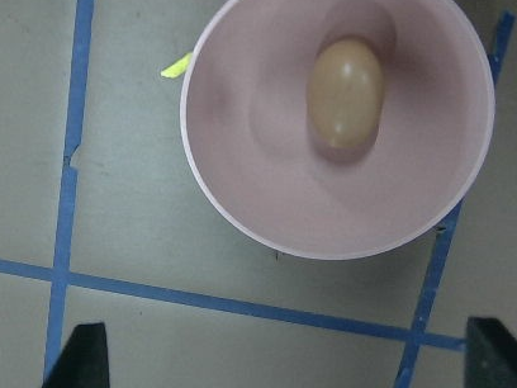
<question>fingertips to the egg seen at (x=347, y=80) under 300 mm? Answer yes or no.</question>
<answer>Yes</answer>
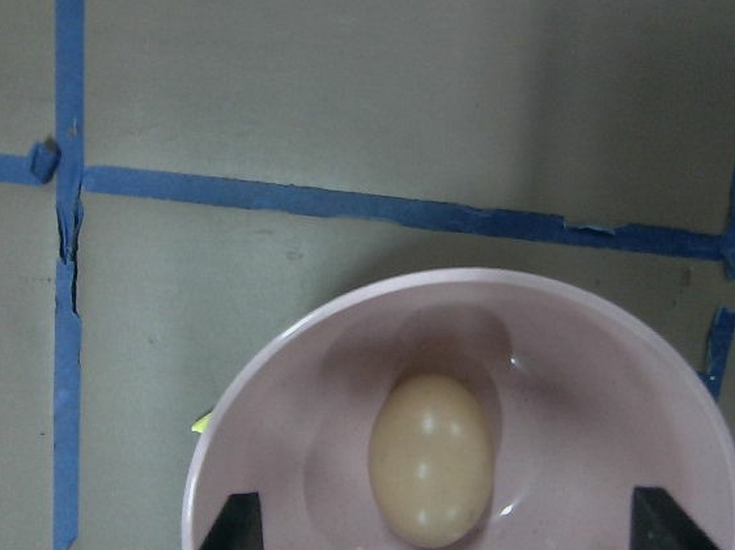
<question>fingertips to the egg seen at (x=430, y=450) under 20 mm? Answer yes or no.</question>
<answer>No</answer>
